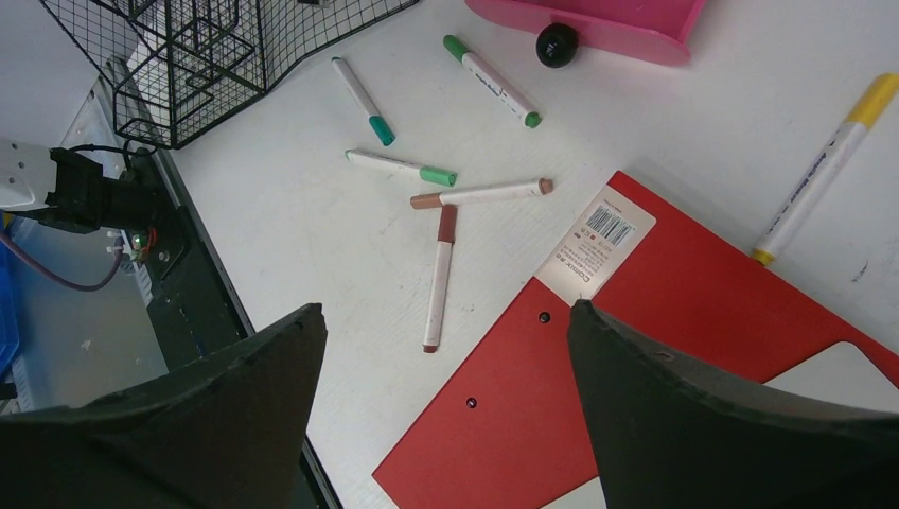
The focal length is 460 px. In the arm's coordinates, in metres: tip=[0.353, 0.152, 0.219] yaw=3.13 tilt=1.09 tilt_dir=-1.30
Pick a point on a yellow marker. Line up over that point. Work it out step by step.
Yellow marker: at (847, 138)
Where the gripper would land: (585, 318)
Error right in the image ≈ 0.155 m
Error up in the image ≈ 0.102 m
Image right, in the arm's axes = (cos(yaw), sin(yaw)) = (cos(3.13), sin(3.13)) = (-1.000, 0.012)
Image up, in the arm's axes = (-sin(yaw), cos(yaw)) = (-0.012, -1.000)
Move = error right · image right + error up · image up = 0.155 · (-1.000, 0.012) + 0.102 · (-0.012, -1.000) = (-0.156, -0.100) m
Target = tip + move = (0.353, 0.152) + (-0.156, -0.100) = (0.197, 0.052) m
Length of the move = √((-0.156)² + (-0.100)²) = 0.185 m
Lined up before moving (within 0.02 m)? 0.185 ≥ 0.02, so no
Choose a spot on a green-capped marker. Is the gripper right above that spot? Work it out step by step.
Green-capped marker: at (478, 68)
Where the gripper would land: (585, 318)
Error right in the image ≈ -0.075 m
Error up in the image ≈ 0.206 m
Image right, in the arm's axes = (cos(yaw), sin(yaw)) = (cos(3.13), sin(3.13)) = (-1.000, 0.012)
Image up, in the arm's axes = (-sin(yaw), cos(yaw)) = (-0.012, -1.000)
Move = error right · image right + error up · image up = -0.075 · (-1.000, 0.012) + 0.206 · (-0.012, -1.000) = (0.073, -0.207) m
Target = tip + move = (0.353, 0.152) + (0.073, -0.207) = (0.426, -0.055) m
Length of the move = √(0.073² + (-0.207)²) = 0.219 m
Lined up (within 0.02 m)? 0.219 ≥ 0.02, so no
